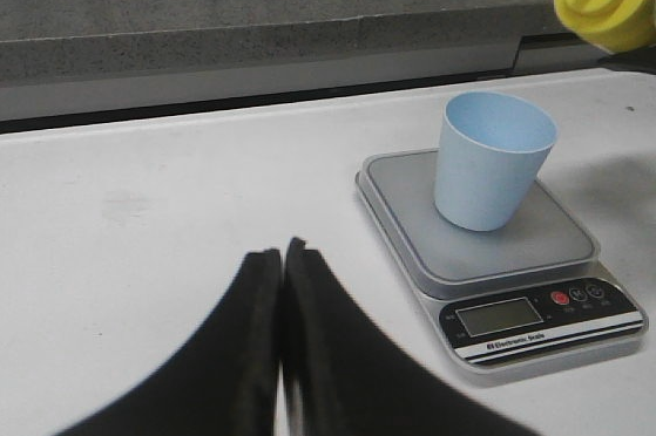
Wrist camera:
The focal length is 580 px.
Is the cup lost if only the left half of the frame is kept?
yes
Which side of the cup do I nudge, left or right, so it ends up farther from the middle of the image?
left
